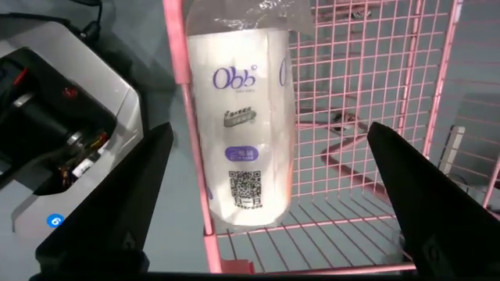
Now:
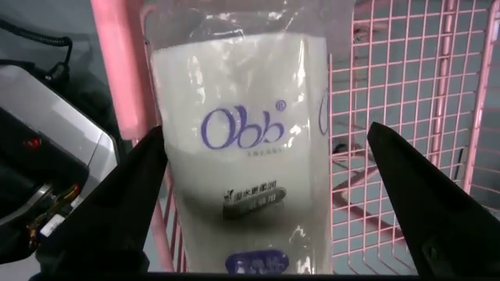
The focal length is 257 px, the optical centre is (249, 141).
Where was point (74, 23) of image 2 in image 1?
out of view
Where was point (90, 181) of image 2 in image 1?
[118, 129]
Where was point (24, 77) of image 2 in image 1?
[63, 33]
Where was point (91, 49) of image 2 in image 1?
[115, 11]
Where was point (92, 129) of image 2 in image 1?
[121, 84]
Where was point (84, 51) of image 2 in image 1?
[109, 11]
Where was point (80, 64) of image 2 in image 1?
[105, 23]
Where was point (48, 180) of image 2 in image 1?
[79, 129]
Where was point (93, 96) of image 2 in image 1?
[118, 54]
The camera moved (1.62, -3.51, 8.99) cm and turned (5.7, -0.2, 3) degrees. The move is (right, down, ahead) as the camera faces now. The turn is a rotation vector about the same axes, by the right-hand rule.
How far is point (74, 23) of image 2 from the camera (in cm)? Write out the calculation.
In image 1: out of view, so can't triangulate
Depth by eye ≈ 62.3 cm
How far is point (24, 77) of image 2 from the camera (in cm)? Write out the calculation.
In image 1: (63, 33)
Lens distortion: small
Without the rotation = (63, 33) rotated by (-5.7, 0.2, -3) degrees = (66, 72)
Disparity in x = 66 - 24 = 42 px
Pixels from centre = 66 - 249 = -183 px
Depth = (focal length × move right - pixels from centre × move ahead) / disparity = (257 × 1.62 - (-183) × 8.99) / 42 = (416.34 - (-1645.17)) / 42 = 2061.51 / 42 = 49.1 cm
